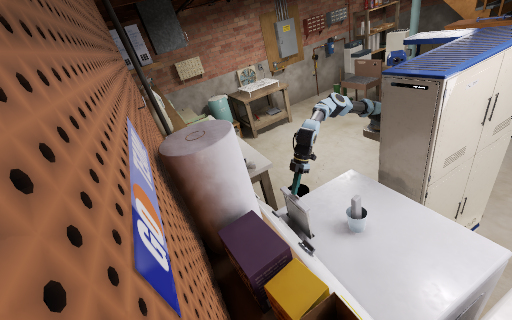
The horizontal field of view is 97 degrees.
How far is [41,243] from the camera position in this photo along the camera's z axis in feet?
0.22

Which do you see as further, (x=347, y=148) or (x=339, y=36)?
(x=339, y=36)

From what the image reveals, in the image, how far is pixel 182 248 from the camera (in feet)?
0.92

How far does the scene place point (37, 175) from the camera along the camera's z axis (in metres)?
0.08

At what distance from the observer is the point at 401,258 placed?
84.9 cm

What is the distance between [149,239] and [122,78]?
0.53 meters

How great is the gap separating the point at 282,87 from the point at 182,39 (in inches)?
75.38

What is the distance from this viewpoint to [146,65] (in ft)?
3.96

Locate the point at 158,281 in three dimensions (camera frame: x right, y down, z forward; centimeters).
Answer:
(-6.0, 7.5, 14.2)

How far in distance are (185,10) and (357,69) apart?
3.07 m

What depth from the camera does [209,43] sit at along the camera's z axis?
3945mm

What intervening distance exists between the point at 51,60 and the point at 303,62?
5.27 m

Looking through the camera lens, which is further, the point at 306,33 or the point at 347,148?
the point at 306,33

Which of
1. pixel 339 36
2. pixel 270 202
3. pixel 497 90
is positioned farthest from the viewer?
pixel 339 36

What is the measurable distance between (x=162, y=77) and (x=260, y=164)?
2.98 m

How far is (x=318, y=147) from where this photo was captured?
3.39 metres

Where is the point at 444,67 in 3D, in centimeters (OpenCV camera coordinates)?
(71.6, -35.1, 87.0)

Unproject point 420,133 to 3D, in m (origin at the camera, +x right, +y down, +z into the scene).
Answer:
(0.702, -0.113, 0.978)

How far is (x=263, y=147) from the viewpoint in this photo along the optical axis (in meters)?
3.80

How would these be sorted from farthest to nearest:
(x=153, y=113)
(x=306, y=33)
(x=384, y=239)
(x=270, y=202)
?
(x=306, y=33)
(x=270, y=202)
(x=153, y=113)
(x=384, y=239)

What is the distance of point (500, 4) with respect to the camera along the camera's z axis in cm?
396.3

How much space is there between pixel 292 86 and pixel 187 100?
226.0 centimetres

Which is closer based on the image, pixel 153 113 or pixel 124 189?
pixel 124 189
